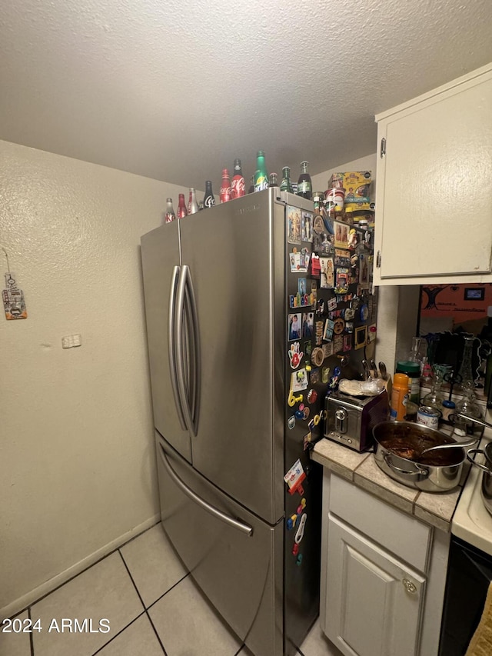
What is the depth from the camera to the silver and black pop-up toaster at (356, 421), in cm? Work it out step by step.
Opposite edges: (323, 419), (388, 419)
Real size across the line of sight ≈ 26.1 cm
Size in pixels = 388 - 323 = 65 px
Focal length ≈ 260 px
Distance = focal length * real size / size in pixels = 260 * 26.1 / 65 = 104.4 cm
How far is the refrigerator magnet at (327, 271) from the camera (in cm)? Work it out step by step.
Opposite edges: (326, 257), (327, 288)
Real size across the line of sight ≈ 12.3 cm
Size in pixels = sqrt((327 - 326)^2 + (288 - 257)^2) = 31 px
Distance = focal length * real size / size in pixels = 260 * 12.3 / 31 = 103.2 cm
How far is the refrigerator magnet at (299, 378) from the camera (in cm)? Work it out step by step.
Opposite edges: (299, 369), (299, 391)
Real size across the line of sight ≈ 8.1 cm
Size in pixels = 391 - 369 = 22 px
Distance = focal length * real size / size in pixels = 260 * 8.1 / 22 = 95.7 cm
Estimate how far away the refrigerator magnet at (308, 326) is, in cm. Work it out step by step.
Opposite edges: (308, 312), (308, 337)
Real size across the line of sight ≈ 9.3 cm
Size in pixels = 337 - 312 = 25 px
Distance = focal length * real size / size in pixels = 260 * 9.3 / 25 = 96.7 cm
